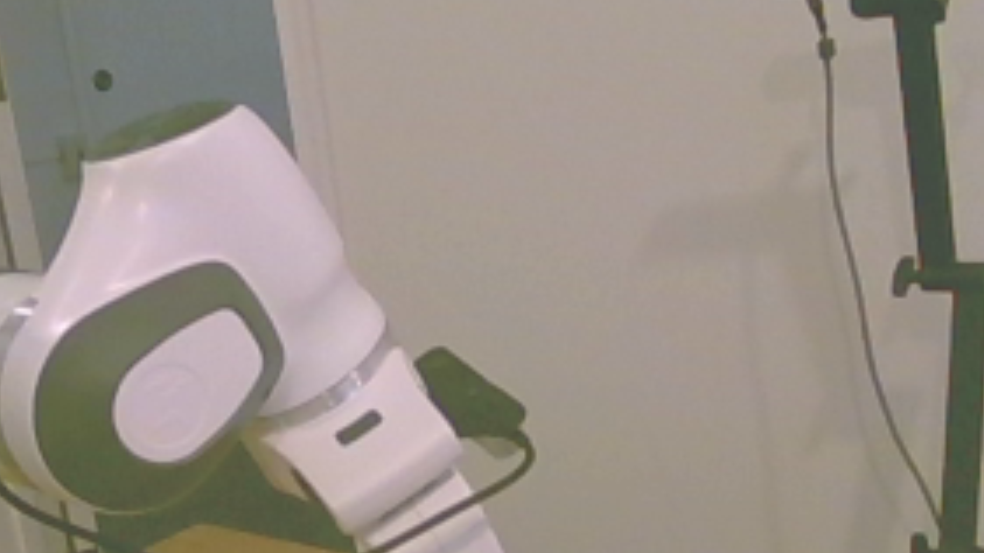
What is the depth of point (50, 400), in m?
0.520
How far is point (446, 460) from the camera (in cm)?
58.4
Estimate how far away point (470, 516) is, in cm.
58.8
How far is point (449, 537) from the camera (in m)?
0.586
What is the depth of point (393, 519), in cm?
58.7
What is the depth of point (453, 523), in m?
0.586
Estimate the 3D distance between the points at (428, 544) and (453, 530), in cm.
1.2
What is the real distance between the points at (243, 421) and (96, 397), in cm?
6.5
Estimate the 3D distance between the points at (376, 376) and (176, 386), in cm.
10.7
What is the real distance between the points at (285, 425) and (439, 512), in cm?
8.0
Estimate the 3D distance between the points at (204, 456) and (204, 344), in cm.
4.5
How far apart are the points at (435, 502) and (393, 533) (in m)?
0.022
